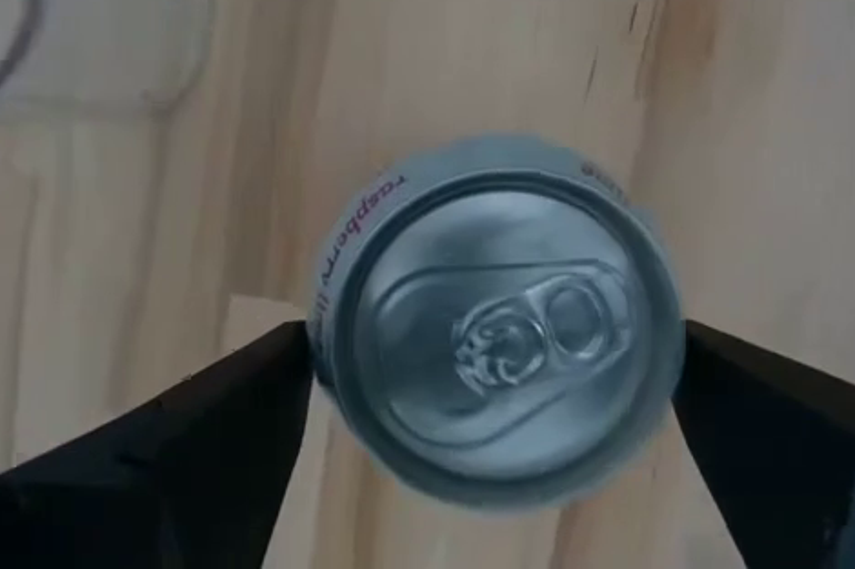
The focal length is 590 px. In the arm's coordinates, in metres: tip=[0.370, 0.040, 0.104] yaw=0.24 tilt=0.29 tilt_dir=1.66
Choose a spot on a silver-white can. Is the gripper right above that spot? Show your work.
Silver-white can: at (493, 324)
Where the gripper would land: (482, 350)
Error right in the picture: about -0.001 m
Error up in the picture: about 0.008 m
Picture right, in the arm's axes = (cos(yaw), sin(yaw)) = (cos(0.24), sin(0.24)) = (0.971, 0.238)
Picture up, in the arm's axes = (-sin(yaw), cos(yaw)) = (-0.238, 0.971)
Move = error right * picture right + error up * picture up = -0.001 * (0.971, 0.238) + 0.008 * (-0.238, 0.971) = (-0.003, 0.008) m
Goal = tip + move = (0.370, 0.040) + (-0.003, 0.008) = (0.367, 0.048) m
Distance to move = sqrt((-0.003)^2 + 0.008^2) = 0.009 m
Lined up (within 0.02 m)? 0.009 < 0.02, so yes
